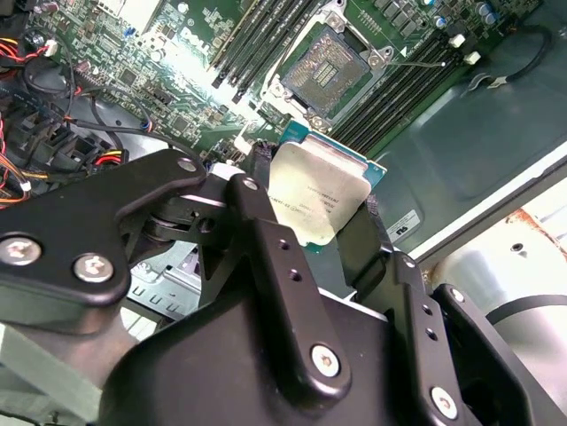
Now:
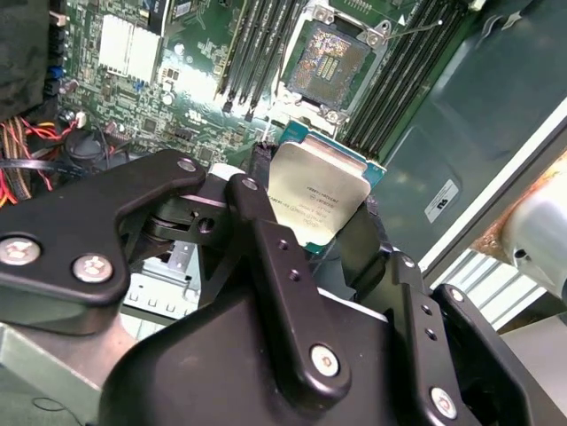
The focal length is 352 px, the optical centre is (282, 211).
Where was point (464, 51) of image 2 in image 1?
[449, 97]
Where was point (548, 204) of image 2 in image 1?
[478, 254]
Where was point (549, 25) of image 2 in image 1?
[528, 97]
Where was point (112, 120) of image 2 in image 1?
[88, 59]
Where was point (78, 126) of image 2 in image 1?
[45, 54]
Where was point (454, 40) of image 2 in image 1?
[444, 84]
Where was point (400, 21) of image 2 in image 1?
[403, 52]
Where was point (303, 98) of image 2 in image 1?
[293, 96]
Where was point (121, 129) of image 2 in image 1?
[95, 72]
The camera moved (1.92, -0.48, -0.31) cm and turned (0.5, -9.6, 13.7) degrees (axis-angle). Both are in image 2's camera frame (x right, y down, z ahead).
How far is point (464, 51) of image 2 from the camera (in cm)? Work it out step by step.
Same point in image 1: (449, 97)
Lens distortion: small
Without the rotation = (449, 97) rotated by (-0.5, 9.6, -13.7) degrees = (491, 43)
Disparity in x = 491 - 464 = 27 px
Pixels from centre = 491 - 282 = 209 px
Depth = (focal length · move right - pixels from centre · move ahead) / disparity = (352 · 1.92 - 209 · (-0.31)) / 27 = (675.84 - (-64.79)) / 27 = 740.63 / 27 = 27.4 cm
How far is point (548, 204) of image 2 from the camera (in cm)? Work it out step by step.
Same point in image 1: (478, 254)
Lens distortion: small
Without the rotation = (478, 254) rotated by (-0.5, 9.6, -13.7) degrees = (570, 201)
Disparity in x = 570 - 548 = 22 px
Pixels from centre = 570 - 282 = 288 px
Depth = (focal length · move right - pixels from centre · move ahead) / disparity = (352 · 1.92 - 288 · (-0.31)) / 22 = (675.84 - (-89.28)) / 22 = 765.12 / 22 = 34.8 cm
